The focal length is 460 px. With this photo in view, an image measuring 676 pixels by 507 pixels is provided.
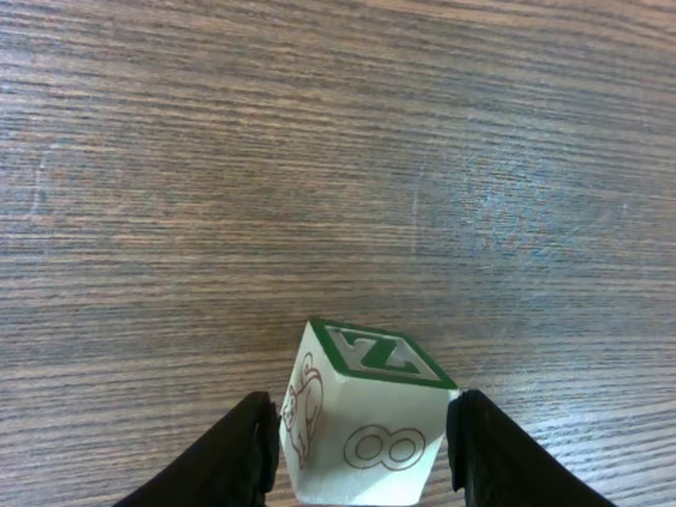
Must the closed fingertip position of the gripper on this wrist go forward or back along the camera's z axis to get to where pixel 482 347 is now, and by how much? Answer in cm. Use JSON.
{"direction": "forward", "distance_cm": 3.7}

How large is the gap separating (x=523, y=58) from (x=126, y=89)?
0.305 ft

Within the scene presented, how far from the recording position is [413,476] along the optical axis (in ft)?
0.29

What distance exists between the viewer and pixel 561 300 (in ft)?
0.44

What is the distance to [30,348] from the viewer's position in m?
0.10

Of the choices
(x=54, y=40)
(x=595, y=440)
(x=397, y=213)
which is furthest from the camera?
(x=595, y=440)

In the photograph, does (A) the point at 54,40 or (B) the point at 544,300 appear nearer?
(A) the point at 54,40

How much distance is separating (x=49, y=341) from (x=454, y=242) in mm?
98

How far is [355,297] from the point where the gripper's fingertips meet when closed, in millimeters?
32

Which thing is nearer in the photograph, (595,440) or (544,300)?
(544,300)

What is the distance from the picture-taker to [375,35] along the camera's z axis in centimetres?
10.3

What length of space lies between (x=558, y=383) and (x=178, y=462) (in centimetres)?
12.3

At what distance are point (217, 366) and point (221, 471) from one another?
1.91 inches

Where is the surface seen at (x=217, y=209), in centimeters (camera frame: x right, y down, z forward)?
(-2.7, -1.0, 10.4)

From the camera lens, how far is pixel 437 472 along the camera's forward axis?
140 millimetres

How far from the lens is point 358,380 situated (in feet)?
0.27

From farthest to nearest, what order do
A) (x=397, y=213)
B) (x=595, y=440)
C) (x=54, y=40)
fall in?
(x=595, y=440) → (x=397, y=213) → (x=54, y=40)

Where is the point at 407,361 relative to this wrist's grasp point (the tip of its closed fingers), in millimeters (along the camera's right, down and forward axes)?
(9, -11, 3)

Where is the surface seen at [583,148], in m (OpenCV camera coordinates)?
(0.070, -0.030, 0.124)

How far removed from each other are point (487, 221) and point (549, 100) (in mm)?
36

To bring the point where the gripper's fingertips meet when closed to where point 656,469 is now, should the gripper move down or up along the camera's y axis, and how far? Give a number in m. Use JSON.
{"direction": "down", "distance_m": 0.051}

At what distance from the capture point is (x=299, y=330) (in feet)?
0.38

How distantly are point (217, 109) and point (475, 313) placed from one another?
0.09 meters

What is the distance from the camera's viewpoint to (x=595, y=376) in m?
0.15

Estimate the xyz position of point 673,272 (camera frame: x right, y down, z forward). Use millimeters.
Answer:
(113, 6, 145)

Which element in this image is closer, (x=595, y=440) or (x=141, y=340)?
(x=141, y=340)

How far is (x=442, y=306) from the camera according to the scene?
0.411 feet
